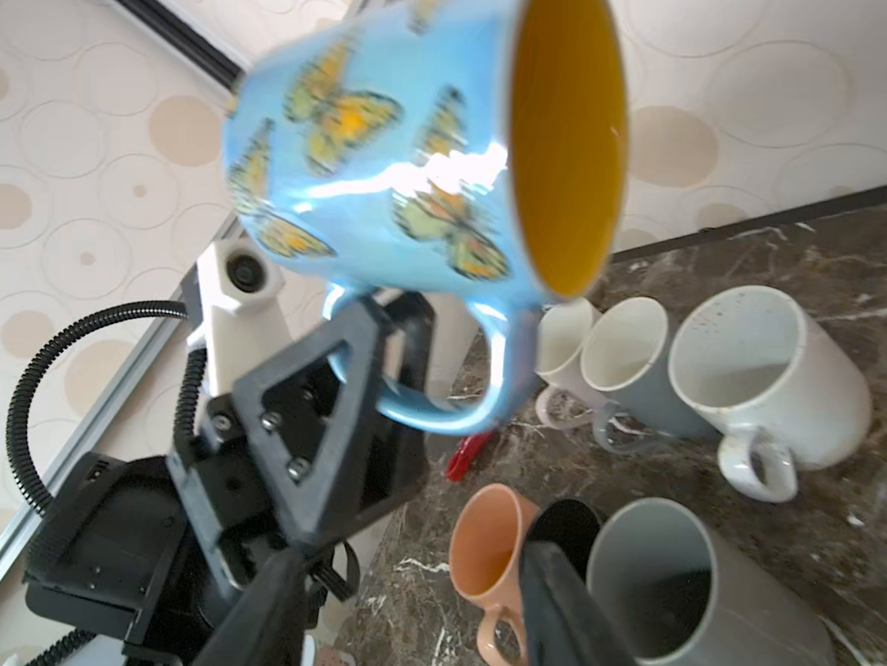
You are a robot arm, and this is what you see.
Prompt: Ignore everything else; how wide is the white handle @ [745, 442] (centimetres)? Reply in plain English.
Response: The true width of the white handle @ [745, 442] is 5.7 cm.

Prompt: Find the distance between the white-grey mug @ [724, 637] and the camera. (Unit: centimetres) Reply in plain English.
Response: The z-distance from the camera to the white-grey mug @ [724, 637] is 24.8 cm.

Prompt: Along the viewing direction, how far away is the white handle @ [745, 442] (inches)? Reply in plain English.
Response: Looking through the camera, the white handle @ [745, 442] is about 12.1 in away.

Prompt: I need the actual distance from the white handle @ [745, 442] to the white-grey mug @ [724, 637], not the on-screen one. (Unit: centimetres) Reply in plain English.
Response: The white-grey mug @ [724, 637] lies at a distance from the white handle @ [745, 442] of about 10.3 cm.

